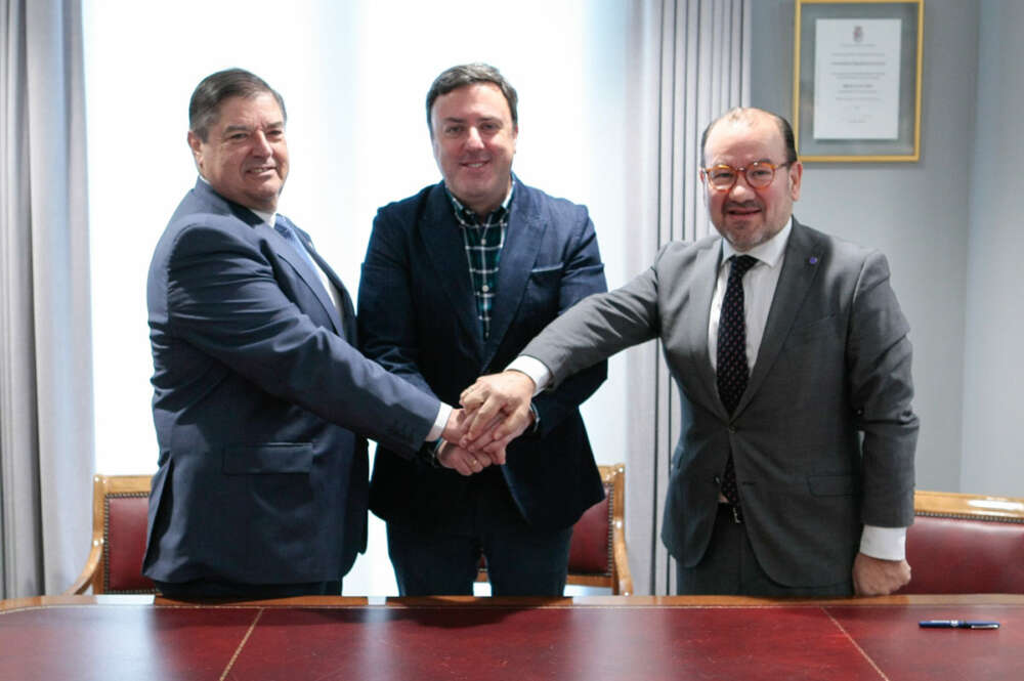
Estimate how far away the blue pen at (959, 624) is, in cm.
153.9
